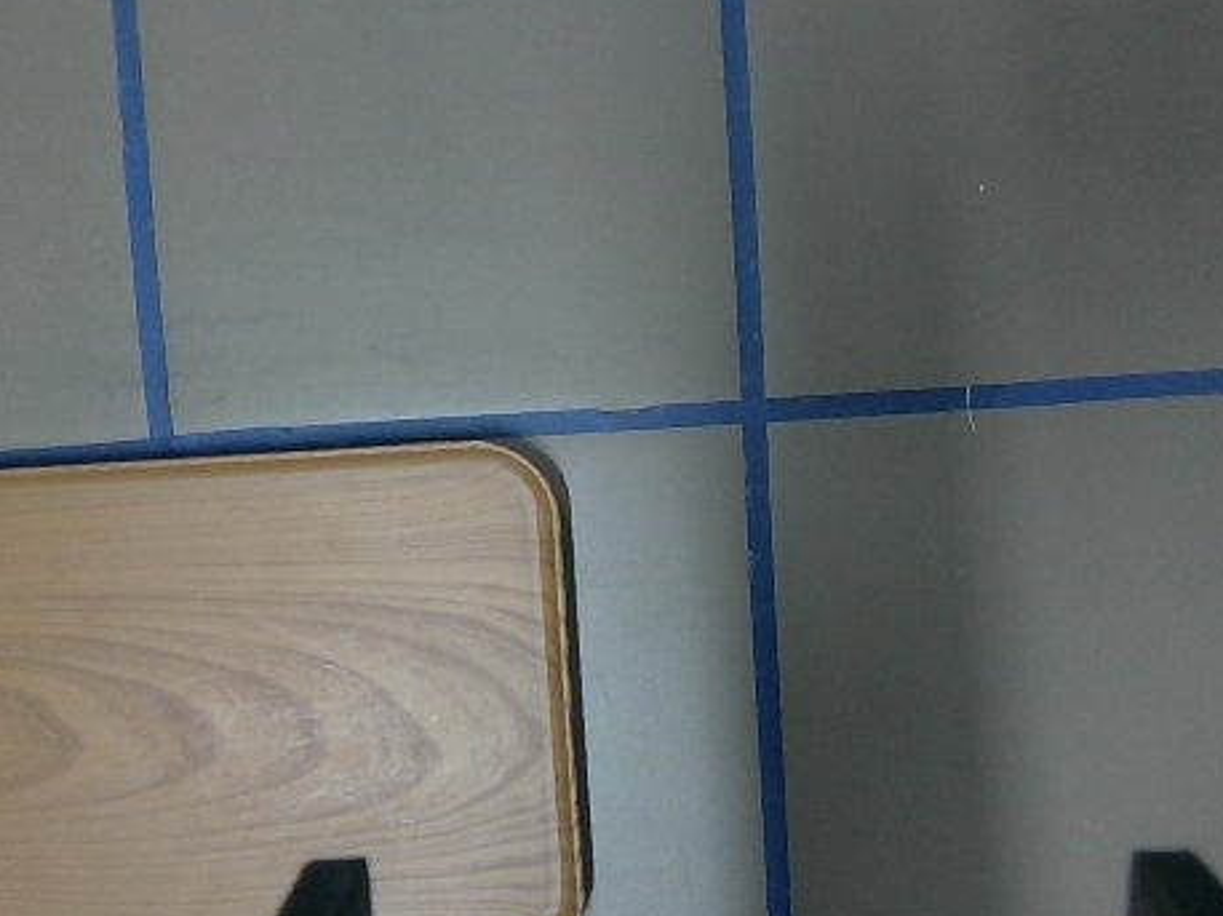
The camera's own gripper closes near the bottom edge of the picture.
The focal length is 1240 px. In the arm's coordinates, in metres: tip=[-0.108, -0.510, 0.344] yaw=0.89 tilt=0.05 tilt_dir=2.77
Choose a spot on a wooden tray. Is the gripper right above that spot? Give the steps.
Wooden tray: pixel (124, 690)
Where the gripper would land: (689, 530)
Offset right in the image ≈ -0.236 m
Offset up in the image ≈ -0.065 m
Image right, in the arm's axes = (cos(yaw), sin(yaw)) = (cos(0.89), sin(0.89)) = (0.629, 0.777)
Image up, in the arm's axes = (-sin(yaw), cos(yaw)) = (-0.777, 0.629)
Move = offset right · image right + offset up · image up = -0.236 · (0.629, 0.777) + (-0.065) · (-0.777, 0.629) = (-0.098, -0.224) m
New position = tip + move = (-0.108, -0.510) + (-0.098, -0.224) = (-0.206, -0.734) m
Length of the move = √((-0.098)² + (-0.224)²) = 0.244 m
Lined up (within 0.02 m)? 0.244 ≥ 0.02, so no
